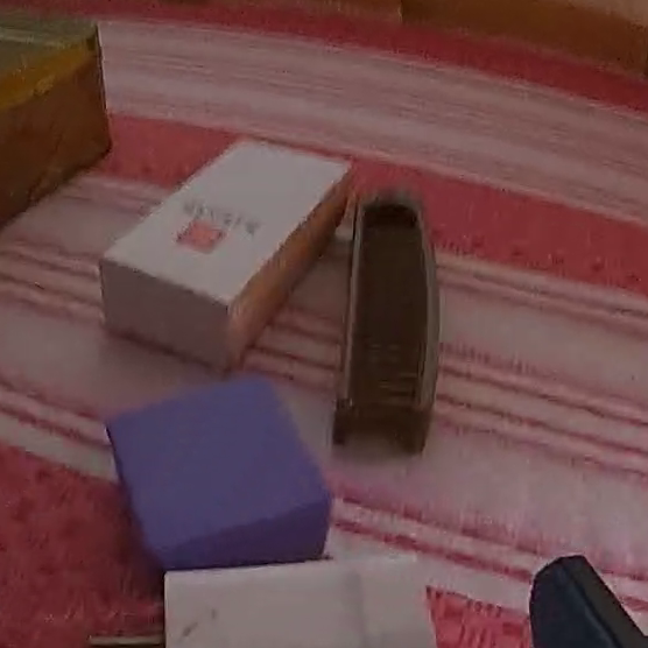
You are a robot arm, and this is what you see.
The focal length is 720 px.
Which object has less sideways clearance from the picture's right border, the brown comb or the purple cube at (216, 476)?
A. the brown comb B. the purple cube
A
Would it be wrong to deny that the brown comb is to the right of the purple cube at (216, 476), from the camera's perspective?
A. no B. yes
B
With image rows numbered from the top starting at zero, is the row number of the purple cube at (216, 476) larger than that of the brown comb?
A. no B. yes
B
